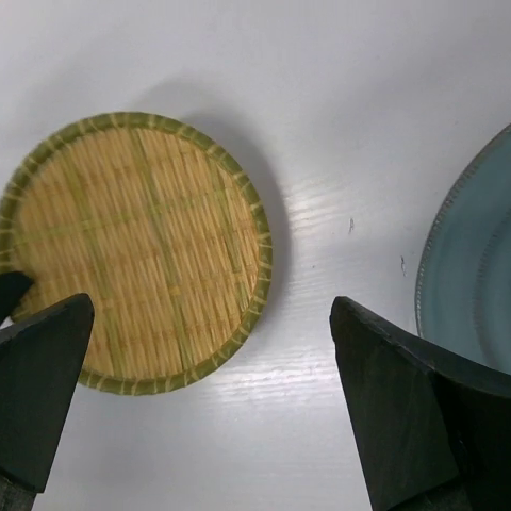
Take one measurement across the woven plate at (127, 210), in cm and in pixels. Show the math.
Physical size ~ 18.5 cm
Edge pixels: (32, 151), (238, 347)
Size in the image = sqrt((238 - 32)**2 + (347 - 151)**2) = 284 px
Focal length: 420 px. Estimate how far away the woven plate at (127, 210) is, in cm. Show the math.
Depth = focal length * physical size / size in the image = 420 * 18.5 / 284 = 27.4 cm
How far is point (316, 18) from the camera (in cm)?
23.9
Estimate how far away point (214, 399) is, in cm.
30.8
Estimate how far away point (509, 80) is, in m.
0.201
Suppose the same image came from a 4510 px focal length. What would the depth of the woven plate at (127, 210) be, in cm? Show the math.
Depth = focal length * physical size / size in the image = 4510 * 18.5 / 284 = 293.8 cm
